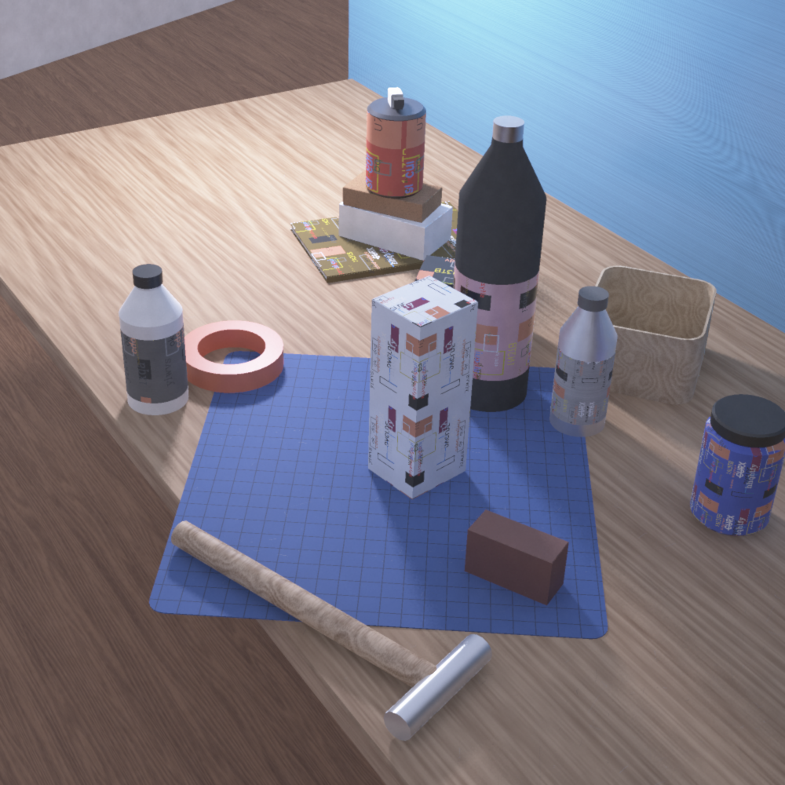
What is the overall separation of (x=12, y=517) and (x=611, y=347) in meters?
1.245

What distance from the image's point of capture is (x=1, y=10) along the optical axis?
380.4cm

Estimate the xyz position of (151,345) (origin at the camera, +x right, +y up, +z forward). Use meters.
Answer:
(-0.246, 0.048, 1.315)

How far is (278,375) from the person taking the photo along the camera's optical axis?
1430 millimetres

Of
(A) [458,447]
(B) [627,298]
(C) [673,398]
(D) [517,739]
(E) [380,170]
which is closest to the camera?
(D) [517,739]

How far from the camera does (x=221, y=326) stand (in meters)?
1.471

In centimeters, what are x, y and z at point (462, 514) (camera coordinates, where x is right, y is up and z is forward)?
(6.7, -11.7, 123.6)

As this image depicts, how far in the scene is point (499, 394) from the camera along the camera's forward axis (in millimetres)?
1372

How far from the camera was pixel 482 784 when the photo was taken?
0.968 meters

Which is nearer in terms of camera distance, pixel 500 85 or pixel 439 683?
pixel 439 683

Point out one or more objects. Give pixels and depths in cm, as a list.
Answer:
- box (421, 385): 118.2 cm

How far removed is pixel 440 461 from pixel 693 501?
24.5cm

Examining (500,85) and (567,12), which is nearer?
(567,12)

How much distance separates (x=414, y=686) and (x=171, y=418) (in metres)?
0.468

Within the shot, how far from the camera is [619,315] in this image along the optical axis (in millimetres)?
1529

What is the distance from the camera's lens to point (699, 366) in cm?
143.2

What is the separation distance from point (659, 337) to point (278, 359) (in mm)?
413

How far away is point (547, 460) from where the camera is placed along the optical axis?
131.3cm
